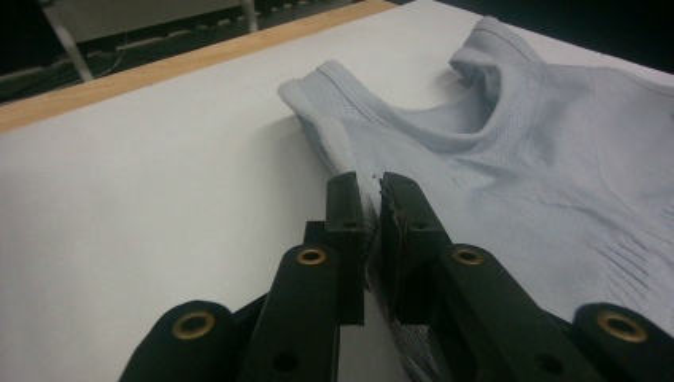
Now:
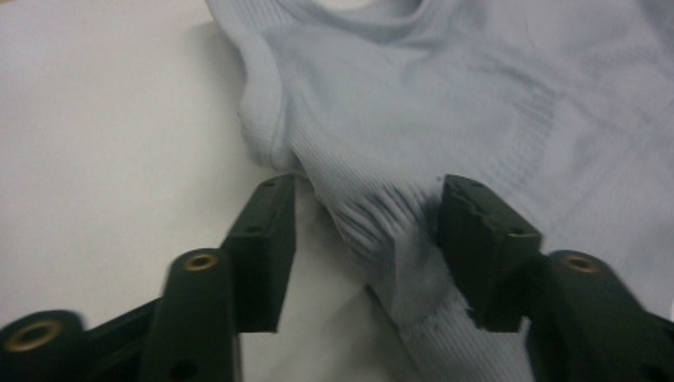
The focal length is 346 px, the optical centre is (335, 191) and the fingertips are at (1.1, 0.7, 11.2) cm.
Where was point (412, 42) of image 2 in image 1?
[477, 162]
